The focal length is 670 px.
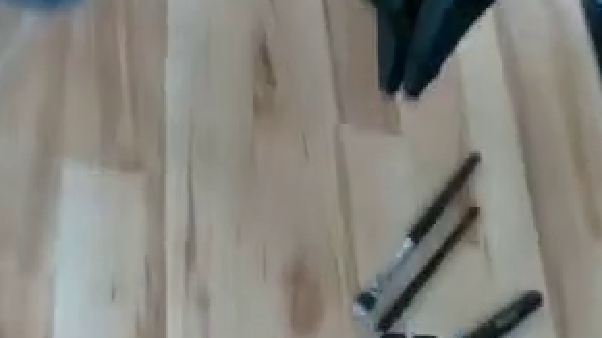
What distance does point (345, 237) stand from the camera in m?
0.34

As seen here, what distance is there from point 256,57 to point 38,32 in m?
0.10

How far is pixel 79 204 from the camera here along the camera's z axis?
0.29 meters

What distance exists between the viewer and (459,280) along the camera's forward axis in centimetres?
35.5

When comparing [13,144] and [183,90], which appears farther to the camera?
[183,90]

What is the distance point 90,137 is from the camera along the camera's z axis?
1.011 feet

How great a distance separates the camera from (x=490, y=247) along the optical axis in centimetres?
37.4

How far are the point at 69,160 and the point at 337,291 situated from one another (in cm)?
13.4

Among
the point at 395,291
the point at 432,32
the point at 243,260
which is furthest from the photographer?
the point at 395,291

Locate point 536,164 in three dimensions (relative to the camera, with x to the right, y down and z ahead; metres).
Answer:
(0.150, -0.003, 0.420)

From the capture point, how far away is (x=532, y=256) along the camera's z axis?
38.4 centimetres

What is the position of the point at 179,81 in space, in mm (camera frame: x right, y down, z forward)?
(-58, -41, 340)

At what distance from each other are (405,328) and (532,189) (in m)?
0.14

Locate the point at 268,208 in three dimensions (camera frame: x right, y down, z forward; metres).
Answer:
(-0.015, 0.020, 0.328)

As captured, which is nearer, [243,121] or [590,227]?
[243,121]

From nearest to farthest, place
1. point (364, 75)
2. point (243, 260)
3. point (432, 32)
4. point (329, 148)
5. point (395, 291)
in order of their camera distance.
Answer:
point (432, 32), point (243, 260), point (395, 291), point (329, 148), point (364, 75)

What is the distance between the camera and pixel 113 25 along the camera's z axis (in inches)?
13.38

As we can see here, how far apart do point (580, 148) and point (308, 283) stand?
0.770ft

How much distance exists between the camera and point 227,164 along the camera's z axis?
1.083ft

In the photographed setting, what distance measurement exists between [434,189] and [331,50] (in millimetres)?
98

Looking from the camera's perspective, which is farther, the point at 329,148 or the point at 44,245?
the point at 329,148

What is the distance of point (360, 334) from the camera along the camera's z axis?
1.037 feet

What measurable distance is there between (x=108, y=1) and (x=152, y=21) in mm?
22
